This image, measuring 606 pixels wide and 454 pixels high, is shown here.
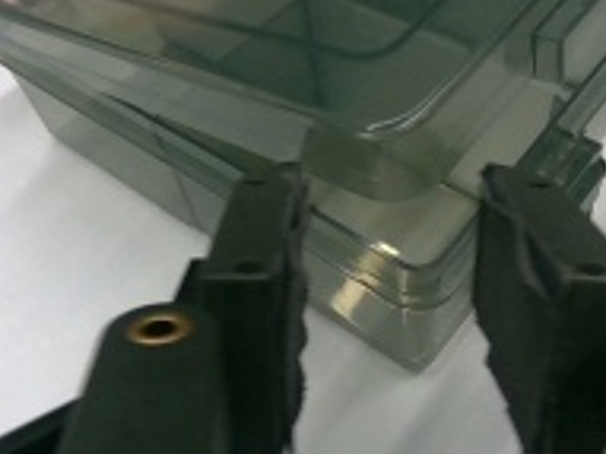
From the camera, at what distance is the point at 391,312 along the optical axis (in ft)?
0.385

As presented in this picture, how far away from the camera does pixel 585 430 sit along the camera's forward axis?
80mm

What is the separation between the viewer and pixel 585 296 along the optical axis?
0.243 ft

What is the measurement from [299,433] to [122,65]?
0.082 metres

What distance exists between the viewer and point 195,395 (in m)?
0.064

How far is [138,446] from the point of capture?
0.058 meters

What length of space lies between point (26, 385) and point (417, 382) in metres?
0.084

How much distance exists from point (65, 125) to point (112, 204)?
0.023 m

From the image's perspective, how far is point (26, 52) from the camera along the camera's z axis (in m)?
0.155

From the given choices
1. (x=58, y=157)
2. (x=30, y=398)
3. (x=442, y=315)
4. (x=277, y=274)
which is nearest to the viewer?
(x=277, y=274)

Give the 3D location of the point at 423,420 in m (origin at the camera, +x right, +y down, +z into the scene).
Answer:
(0.024, 0.038, 0.134)

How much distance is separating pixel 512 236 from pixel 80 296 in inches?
4.37

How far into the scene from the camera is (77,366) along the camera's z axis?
0.153m

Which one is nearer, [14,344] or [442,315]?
[442,315]

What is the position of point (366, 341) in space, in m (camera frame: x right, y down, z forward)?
(0.014, 0.024, 0.146)

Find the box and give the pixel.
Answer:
(341, 14)

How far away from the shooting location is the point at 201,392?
6.4cm

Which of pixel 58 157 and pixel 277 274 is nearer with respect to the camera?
pixel 277 274
